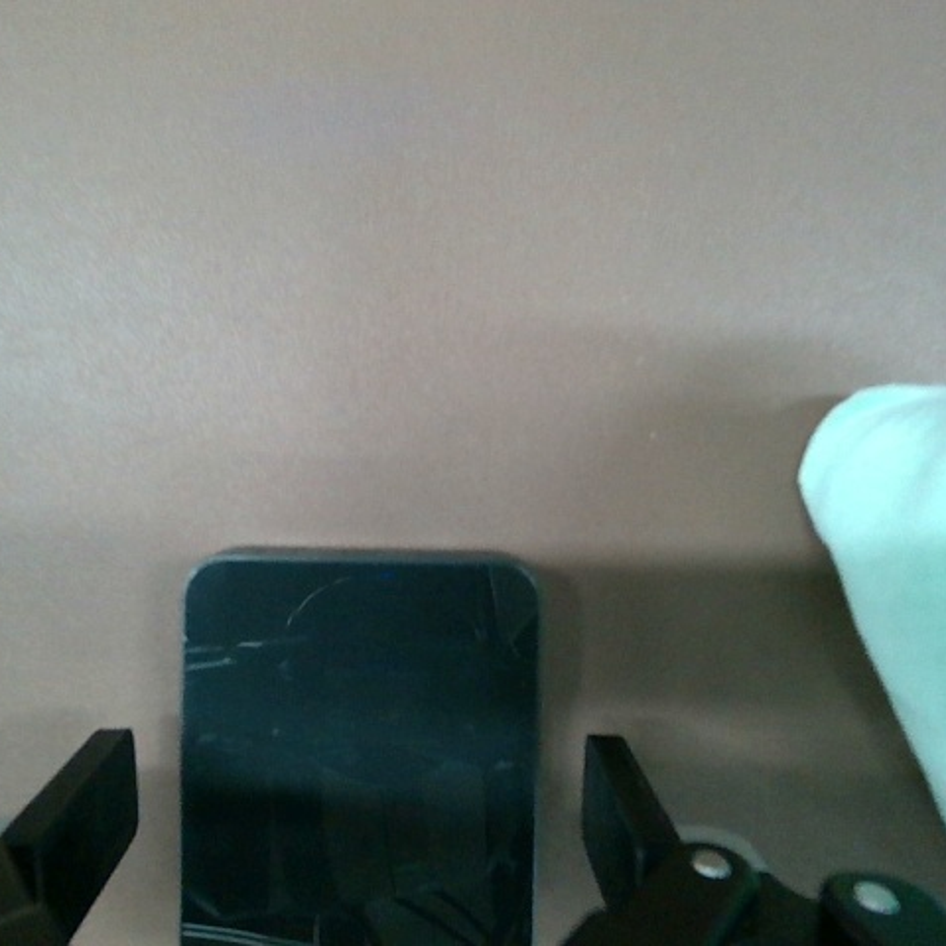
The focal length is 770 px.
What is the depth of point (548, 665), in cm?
16.5
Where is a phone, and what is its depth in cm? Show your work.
Position in the image: (361, 740)
Endpoints: (182, 748), (536, 753)
Size in the image = √((536 - 182)² + (753 - 748)²) = 354 px
True size ≈ 7.1 cm
Depth = focal length · true size / size in the image = 770 · 7.1 / 354 = 15.4 cm
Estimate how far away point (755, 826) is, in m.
0.165
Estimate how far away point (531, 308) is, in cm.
16.4
